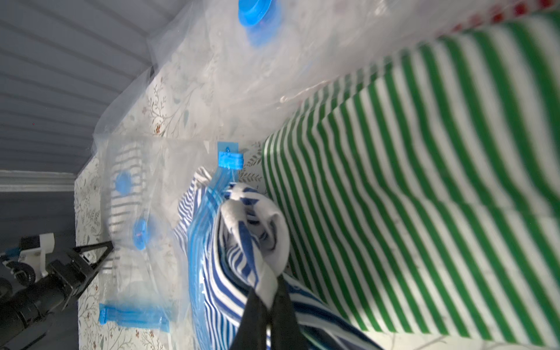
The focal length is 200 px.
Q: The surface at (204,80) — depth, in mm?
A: 315 mm
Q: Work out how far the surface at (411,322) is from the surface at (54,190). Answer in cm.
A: 99.7 cm
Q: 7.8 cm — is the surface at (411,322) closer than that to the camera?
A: No
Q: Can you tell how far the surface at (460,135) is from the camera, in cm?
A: 9.2 cm
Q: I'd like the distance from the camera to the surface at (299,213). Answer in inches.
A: 6.3 in
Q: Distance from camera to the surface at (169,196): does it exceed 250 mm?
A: Yes
